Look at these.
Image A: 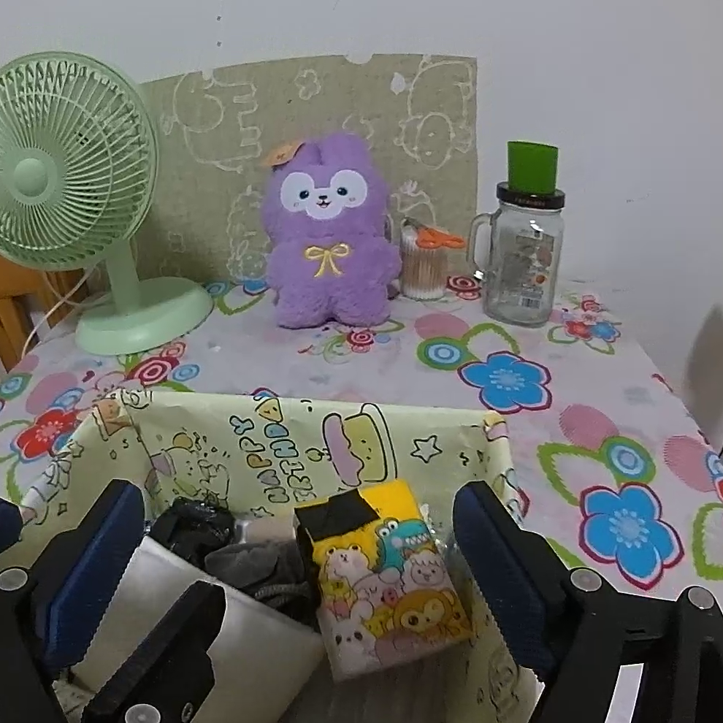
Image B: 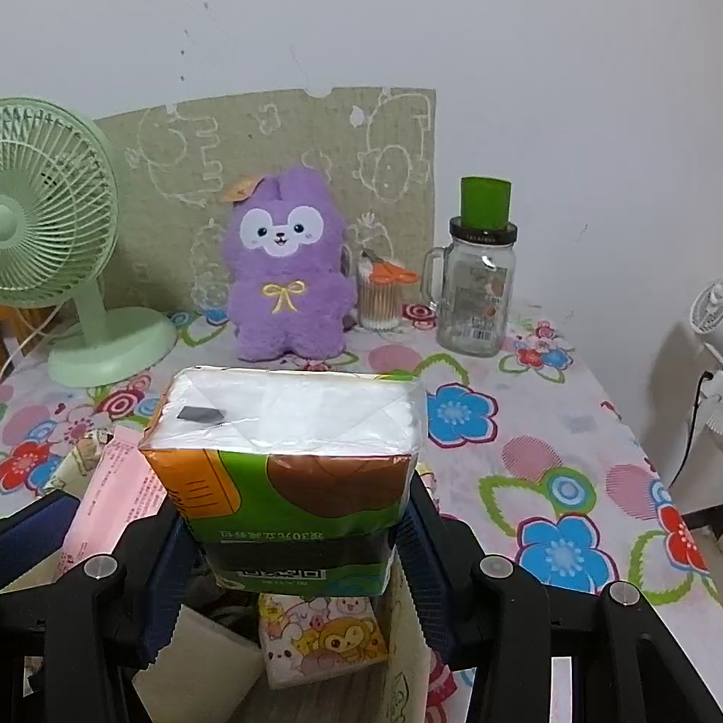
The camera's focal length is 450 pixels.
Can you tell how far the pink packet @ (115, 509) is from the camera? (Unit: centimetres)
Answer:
13.1 cm
